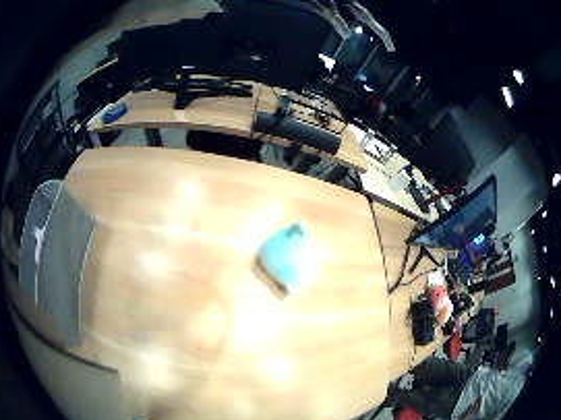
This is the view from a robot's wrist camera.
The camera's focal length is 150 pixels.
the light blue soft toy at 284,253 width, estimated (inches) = 3.6
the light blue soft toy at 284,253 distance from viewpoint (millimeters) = 270
